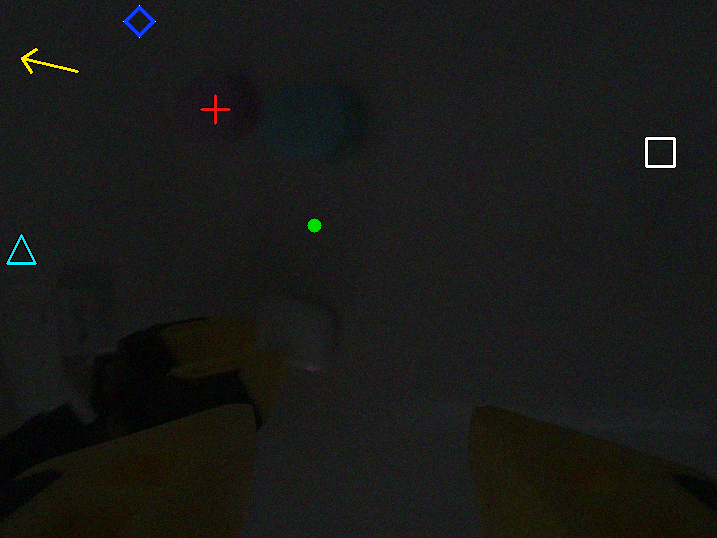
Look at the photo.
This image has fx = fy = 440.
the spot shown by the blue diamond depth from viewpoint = 33.4 cm
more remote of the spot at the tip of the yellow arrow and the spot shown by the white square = the spot at the tip of the yellow arrow
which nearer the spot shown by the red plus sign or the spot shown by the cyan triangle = the spot shown by the red plus sign
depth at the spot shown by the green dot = 28.1 cm
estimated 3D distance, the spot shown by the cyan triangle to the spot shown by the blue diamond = 35.0 cm
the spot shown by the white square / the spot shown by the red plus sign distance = 23.9 cm
